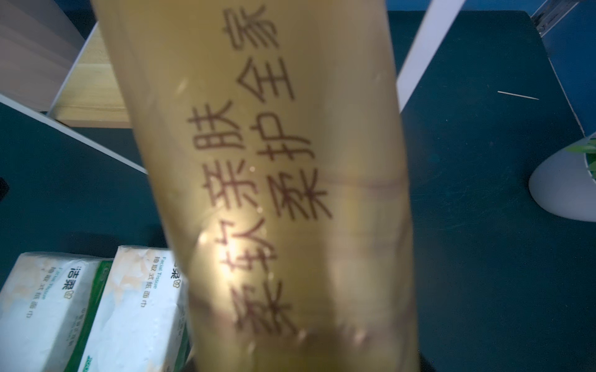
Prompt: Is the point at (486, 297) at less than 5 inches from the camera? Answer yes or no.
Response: No

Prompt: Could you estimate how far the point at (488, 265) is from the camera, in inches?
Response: Approximately 10.8 inches

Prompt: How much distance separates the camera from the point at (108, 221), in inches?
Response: Approximately 12.4 inches

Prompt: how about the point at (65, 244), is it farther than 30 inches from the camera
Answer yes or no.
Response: No

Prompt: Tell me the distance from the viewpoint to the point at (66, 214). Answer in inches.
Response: Approximately 12.6 inches

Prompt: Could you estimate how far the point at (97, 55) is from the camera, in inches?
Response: Approximately 8.1 inches

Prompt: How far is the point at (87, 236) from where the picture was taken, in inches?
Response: Approximately 12.1 inches

